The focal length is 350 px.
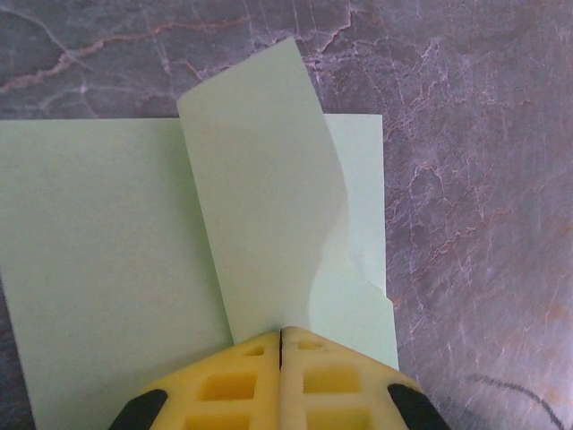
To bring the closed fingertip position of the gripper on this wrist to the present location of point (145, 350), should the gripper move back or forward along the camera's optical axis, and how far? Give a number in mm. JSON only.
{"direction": "back", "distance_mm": 22}

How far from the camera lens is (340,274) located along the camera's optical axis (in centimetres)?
10.5

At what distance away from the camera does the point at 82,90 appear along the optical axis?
61 mm

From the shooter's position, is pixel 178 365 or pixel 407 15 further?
pixel 407 15

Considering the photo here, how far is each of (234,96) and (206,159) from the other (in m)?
0.016

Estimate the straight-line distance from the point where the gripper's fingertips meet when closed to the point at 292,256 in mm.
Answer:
24

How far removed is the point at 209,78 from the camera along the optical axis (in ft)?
0.249

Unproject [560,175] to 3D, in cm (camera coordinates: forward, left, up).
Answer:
(24.7, -19.8, 2.9)

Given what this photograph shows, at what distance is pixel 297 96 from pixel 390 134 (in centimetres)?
4.4

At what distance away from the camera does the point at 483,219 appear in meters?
0.170

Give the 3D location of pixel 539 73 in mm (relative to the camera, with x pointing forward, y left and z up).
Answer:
(203, -150, 83)

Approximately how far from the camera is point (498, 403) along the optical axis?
20.6 centimetres

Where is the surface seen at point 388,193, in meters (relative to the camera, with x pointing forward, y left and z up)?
(0.120, -0.036, 0.008)

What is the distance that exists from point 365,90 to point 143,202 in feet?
0.246

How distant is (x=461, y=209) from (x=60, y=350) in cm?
15.4

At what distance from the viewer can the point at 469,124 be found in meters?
0.154

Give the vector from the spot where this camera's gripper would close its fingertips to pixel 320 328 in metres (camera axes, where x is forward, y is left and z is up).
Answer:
(0.008, -0.010, 0.002)

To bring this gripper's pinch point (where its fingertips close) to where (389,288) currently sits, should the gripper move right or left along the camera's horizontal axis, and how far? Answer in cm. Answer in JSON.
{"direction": "right", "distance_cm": 3.7}

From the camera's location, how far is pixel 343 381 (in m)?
0.071

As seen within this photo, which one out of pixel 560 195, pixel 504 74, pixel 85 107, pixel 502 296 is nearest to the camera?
pixel 85 107

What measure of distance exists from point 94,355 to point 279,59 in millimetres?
76

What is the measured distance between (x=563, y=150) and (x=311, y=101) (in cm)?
24.8

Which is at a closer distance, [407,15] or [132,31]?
[132,31]

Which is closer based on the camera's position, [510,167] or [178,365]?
[178,365]

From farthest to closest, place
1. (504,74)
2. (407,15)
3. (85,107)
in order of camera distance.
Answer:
(504,74)
(407,15)
(85,107)

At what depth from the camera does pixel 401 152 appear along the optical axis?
123mm

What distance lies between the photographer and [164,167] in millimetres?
71
